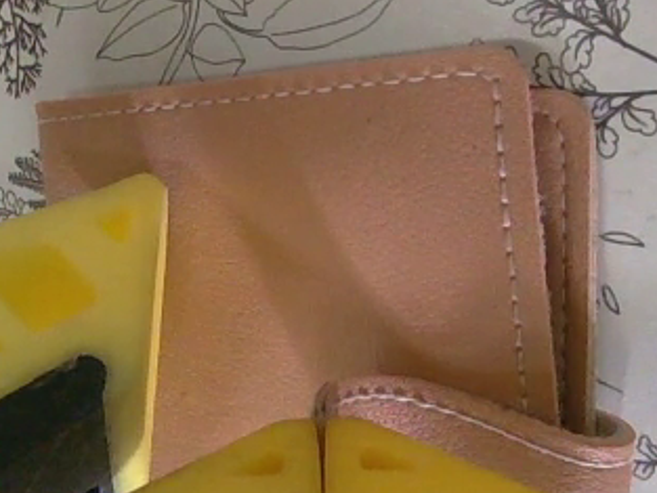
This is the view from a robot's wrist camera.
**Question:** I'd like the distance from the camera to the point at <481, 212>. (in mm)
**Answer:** approx. 99 mm

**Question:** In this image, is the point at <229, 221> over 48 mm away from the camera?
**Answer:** yes

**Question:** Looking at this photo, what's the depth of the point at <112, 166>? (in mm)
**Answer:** approx. 118 mm

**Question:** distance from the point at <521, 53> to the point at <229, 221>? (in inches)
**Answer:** approx. 1.8 in

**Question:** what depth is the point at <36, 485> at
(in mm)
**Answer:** approx. 77 mm

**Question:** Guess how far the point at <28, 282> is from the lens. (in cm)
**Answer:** approx. 8.5 cm

